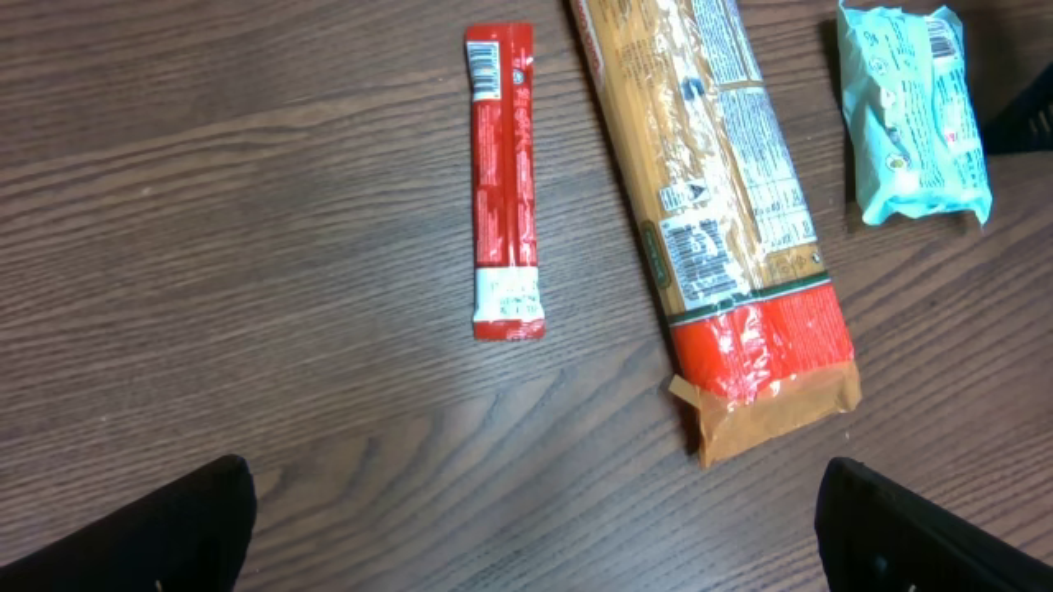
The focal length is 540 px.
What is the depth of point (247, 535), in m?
0.094
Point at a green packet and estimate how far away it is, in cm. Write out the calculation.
Pixel: (909, 107)
Edge pixels: (848, 125), (970, 104)
Size in the image = √((970 − 848)² + (125 − 104)²) = 124 px
Physical size ≈ 6.5 cm
Depth = focal length × physical size / size in the image = 540 × 6.5 / 124 = 28.3 cm
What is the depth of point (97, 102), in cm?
23.9
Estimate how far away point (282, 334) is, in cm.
24.0
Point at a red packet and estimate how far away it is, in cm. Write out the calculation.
Pixel: (510, 314)
Edge pixels: (475, 182), (532, 181)
Size in the image = √((532 − 475)² + (182 − 181)²) = 57 px
Physical size ≈ 2.8 cm
Depth = focal length × physical size / size in the image = 540 × 2.8 / 57 = 26.5 cm
